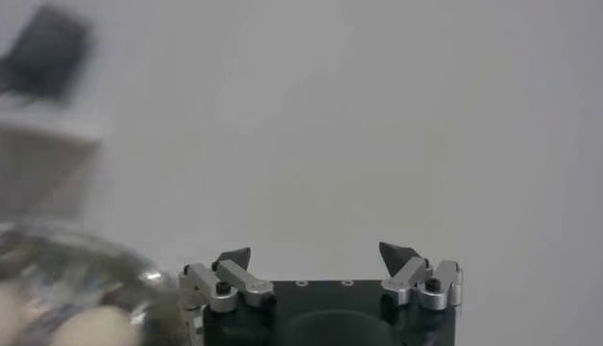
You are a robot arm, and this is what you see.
Relative to the camera, is the spot at pixel (9,167) nearer than the spot at pixel (450,187)?
(a) Yes
(b) No
(b) No
I want to know how far the spot at pixel (229,215) is from the camera.
(a) 60.2 cm
(b) 28.1 cm
(a) 60.2 cm
Depth-wise, the spot at pixel (246,114) or the spot at pixel (559,203): which comes first?
(a) the spot at pixel (246,114)
(b) the spot at pixel (559,203)
(b) the spot at pixel (559,203)
Out of the spot at pixel (479,112) and the spot at pixel (348,81), which is closer in?
(a) the spot at pixel (479,112)
(b) the spot at pixel (348,81)
(a) the spot at pixel (479,112)
Please give distance of the spot at pixel (450,187) from the spot at pixel (246,114).
(a) 17.9 cm
(b) 38.8 cm
(b) 38.8 cm
